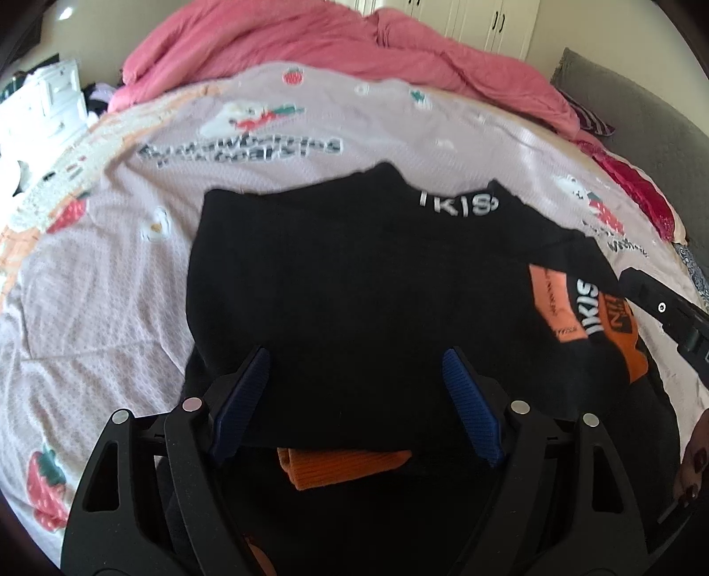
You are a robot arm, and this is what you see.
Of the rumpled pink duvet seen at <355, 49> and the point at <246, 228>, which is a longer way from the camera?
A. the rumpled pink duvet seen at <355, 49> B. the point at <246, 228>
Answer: A. the rumpled pink duvet seen at <355, 49>
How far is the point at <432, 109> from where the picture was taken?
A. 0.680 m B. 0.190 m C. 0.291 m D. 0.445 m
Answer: D. 0.445 m
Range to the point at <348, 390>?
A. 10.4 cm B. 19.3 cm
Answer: A. 10.4 cm
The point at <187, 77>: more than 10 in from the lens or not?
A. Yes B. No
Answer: A. Yes
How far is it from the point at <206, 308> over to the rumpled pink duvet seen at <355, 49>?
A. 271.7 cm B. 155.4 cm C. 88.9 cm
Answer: C. 88.9 cm
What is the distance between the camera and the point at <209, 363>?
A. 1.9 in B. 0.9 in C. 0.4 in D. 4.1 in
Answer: D. 4.1 in
